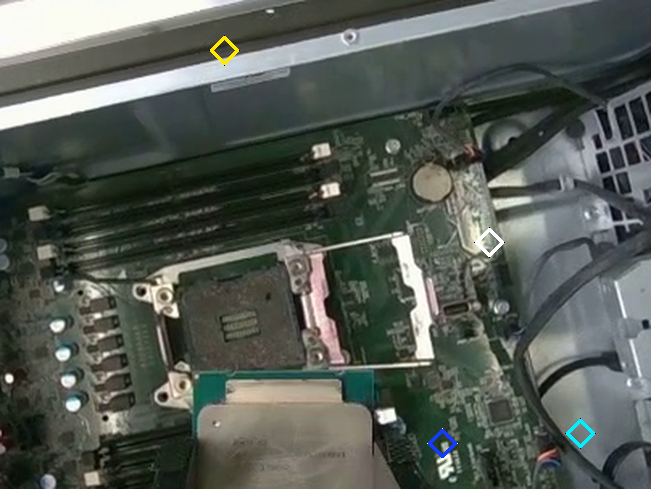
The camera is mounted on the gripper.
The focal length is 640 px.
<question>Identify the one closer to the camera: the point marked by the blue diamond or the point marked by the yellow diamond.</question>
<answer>It's the point marked by the yellow diamond.</answer>
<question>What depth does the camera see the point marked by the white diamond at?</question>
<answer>34.7 cm.</answer>
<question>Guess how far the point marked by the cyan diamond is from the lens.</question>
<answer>The depth is 36.3 cm.</answer>
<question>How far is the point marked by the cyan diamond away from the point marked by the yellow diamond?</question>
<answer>approx 28.8 cm</answer>
